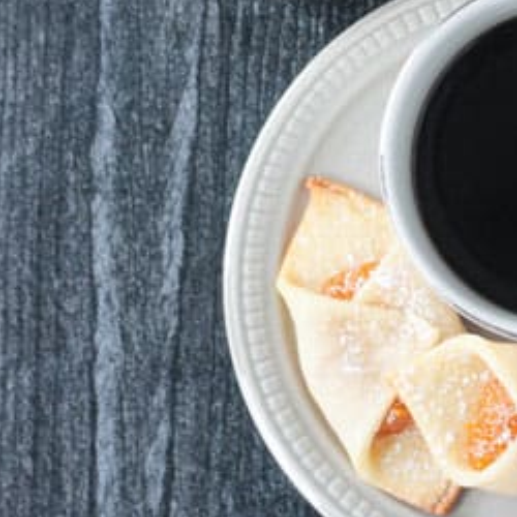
the folded pastry cookie at (362, 336) depth (from camera)	52.9 cm
the folded pastry cookie at (362, 336) to the point at (271, 352) straight line	2.7 cm
estimated depth of the point at (379, 336)	53.1 cm
estimated depth of the point at (346, 199)	53.8 cm
camera-to-point at (286, 13) distance	56.9 cm
